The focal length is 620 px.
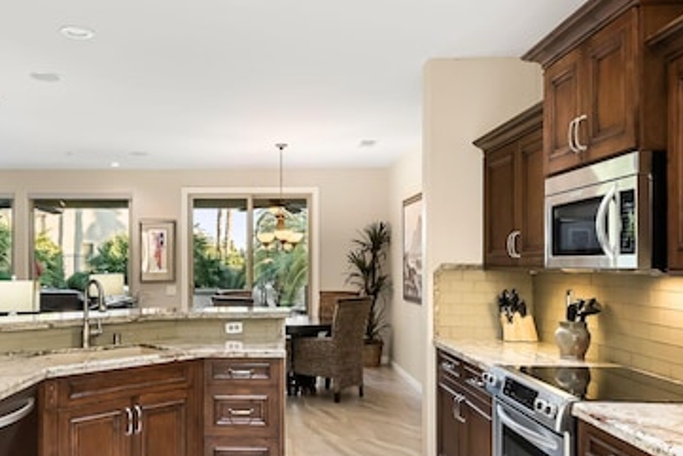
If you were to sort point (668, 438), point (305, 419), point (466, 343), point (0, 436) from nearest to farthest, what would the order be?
point (668, 438) → point (0, 436) → point (466, 343) → point (305, 419)

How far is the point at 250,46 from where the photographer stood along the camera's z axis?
378cm

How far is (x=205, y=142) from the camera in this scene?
668 centimetres

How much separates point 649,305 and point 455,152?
62.1 inches

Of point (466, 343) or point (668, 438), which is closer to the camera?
point (668, 438)

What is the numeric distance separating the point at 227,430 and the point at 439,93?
99.1 inches

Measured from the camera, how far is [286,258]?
28.5 feet

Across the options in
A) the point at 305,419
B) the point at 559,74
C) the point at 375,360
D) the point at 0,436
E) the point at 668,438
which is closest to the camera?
the point at 668,438

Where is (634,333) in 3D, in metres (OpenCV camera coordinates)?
(1.36, 0.51, 3.15)

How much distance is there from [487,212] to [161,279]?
5572 millimetres

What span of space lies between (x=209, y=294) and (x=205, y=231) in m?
0.89

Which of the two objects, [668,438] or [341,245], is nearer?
[668,438]

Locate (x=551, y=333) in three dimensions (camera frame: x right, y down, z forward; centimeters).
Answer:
(124, 65, 395)

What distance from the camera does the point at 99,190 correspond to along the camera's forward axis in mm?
8475

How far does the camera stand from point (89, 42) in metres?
3.60

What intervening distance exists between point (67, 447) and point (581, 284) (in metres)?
2.84

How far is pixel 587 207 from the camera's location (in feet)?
8.77

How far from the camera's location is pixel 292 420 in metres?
5.42

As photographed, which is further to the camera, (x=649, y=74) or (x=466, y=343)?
(x=466, y=343)

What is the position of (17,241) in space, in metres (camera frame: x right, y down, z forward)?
(-4.63, 0.18, 8.25)

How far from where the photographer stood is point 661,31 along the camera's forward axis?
7.51ft

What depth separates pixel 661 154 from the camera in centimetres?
234

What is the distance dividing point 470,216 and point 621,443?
2235 mm
